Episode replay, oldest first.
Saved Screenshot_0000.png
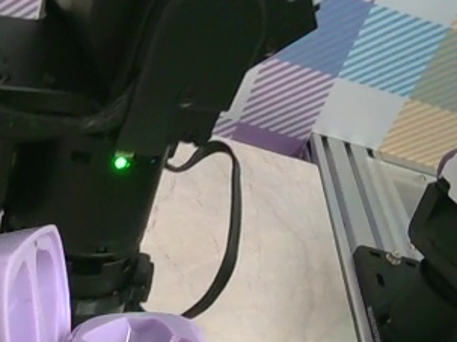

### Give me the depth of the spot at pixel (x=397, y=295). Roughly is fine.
0.48 m

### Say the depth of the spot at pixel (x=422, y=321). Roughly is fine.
0.45 m

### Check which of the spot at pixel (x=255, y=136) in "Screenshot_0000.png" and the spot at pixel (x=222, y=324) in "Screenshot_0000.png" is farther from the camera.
The spot at pixel (x=255, y=136) in "Screenshot_0000.png"

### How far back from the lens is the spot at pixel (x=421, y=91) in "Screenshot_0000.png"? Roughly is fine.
0.73 m

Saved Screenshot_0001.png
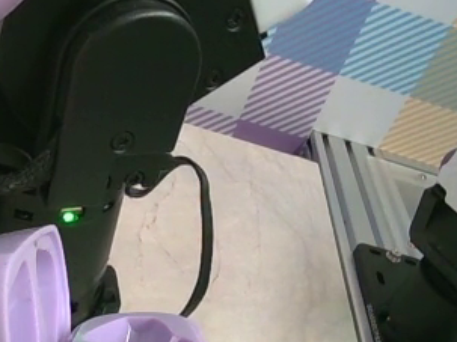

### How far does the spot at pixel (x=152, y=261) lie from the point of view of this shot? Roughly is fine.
0.46 m

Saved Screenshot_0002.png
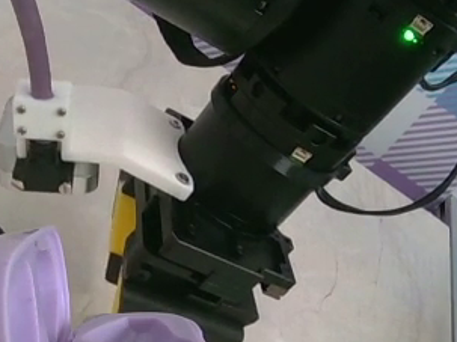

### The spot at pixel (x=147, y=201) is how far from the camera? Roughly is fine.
0.24 m

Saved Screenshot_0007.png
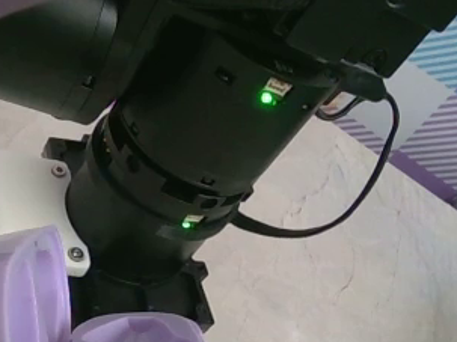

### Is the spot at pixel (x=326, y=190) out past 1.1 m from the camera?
No

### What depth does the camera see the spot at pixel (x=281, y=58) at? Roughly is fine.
0.17 m

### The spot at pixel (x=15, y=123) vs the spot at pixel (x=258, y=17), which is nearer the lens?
The spot at pixel (x=258, y=17)

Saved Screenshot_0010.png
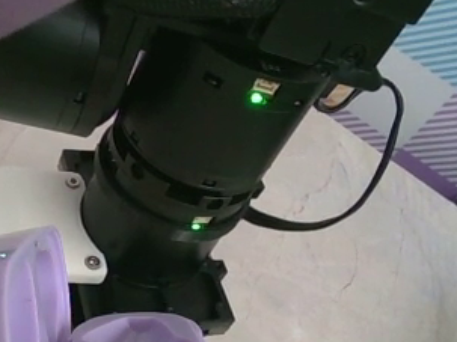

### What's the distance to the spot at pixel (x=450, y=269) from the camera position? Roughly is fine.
0.56 m

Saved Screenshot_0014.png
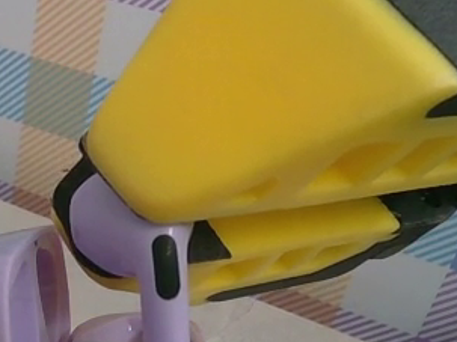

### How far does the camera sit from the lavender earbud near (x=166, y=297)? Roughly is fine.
0.07 m

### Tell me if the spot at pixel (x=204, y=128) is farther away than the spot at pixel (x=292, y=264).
No

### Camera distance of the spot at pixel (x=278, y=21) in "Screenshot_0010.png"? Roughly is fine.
0.14 m

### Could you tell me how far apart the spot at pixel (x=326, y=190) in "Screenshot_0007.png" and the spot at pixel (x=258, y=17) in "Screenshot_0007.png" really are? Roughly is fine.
0.40 m

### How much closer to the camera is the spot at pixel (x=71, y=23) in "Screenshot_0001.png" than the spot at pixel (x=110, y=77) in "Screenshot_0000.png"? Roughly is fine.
0.04 m

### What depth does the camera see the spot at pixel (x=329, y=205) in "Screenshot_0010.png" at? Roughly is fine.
0.53 m

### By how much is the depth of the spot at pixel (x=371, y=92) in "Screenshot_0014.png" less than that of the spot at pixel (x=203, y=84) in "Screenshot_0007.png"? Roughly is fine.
0.10 m

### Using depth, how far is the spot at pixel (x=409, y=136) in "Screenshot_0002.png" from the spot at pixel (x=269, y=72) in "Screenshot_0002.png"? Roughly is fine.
0.53 m

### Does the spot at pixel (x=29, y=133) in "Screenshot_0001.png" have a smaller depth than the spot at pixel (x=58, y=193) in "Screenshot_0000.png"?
Yes

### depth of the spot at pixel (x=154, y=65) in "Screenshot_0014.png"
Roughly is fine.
0.07 m

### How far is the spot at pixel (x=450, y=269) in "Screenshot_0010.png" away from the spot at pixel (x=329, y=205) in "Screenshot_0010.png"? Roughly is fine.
0.13 m

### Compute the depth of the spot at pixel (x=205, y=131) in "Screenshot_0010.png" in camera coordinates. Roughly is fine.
0.18 m

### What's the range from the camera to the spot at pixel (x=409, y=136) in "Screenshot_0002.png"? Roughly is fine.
0.72 m

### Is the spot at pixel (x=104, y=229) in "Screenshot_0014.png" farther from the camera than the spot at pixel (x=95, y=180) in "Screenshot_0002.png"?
No

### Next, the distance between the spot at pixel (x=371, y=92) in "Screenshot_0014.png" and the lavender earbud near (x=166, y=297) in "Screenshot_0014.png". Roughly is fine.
0.03 m

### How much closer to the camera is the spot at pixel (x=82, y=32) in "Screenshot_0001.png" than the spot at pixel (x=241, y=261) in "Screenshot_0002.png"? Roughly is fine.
0.10 m

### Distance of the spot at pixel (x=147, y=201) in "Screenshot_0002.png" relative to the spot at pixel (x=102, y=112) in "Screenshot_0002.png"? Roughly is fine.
0.04 m

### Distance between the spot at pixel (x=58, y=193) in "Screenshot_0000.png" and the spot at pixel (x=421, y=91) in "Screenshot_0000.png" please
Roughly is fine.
0.61 m

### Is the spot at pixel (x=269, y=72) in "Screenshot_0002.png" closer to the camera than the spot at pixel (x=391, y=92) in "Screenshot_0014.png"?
No

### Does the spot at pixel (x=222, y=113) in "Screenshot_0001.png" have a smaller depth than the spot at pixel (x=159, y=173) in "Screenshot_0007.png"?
No

